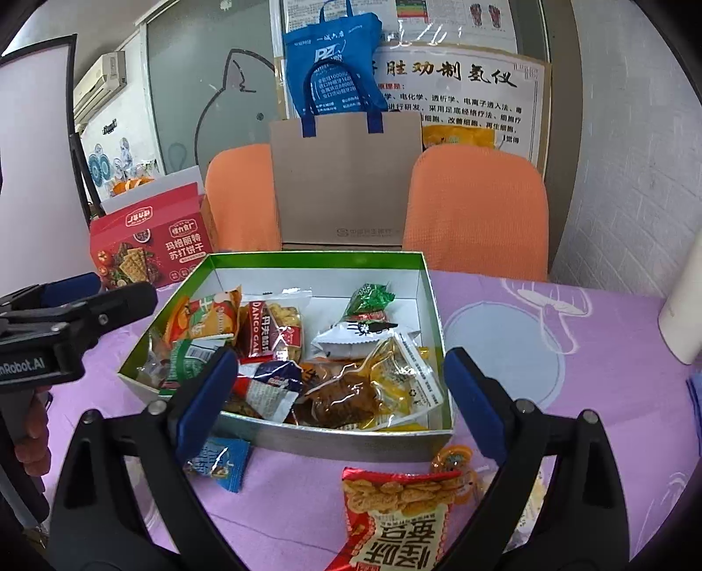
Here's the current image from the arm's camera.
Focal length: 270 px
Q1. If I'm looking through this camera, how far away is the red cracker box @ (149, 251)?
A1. Depth: 0.363 metres.

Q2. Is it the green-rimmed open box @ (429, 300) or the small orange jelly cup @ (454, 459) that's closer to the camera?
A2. It's the small orange jelly cup.

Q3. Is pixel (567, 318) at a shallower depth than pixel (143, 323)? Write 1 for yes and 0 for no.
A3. 1

